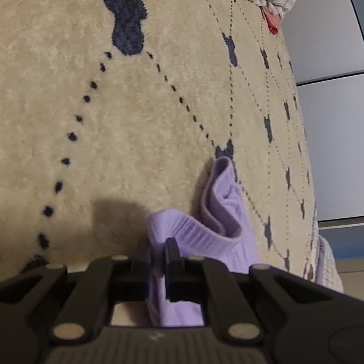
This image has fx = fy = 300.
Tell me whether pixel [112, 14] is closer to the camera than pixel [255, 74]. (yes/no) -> yes
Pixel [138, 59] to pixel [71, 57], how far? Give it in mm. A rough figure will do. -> 74 millimeters
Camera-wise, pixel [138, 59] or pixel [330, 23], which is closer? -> pixel [138, 59]
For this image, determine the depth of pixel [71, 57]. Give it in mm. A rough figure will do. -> 159 millimeters
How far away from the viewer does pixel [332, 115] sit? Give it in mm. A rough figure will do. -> 1586 millimeters
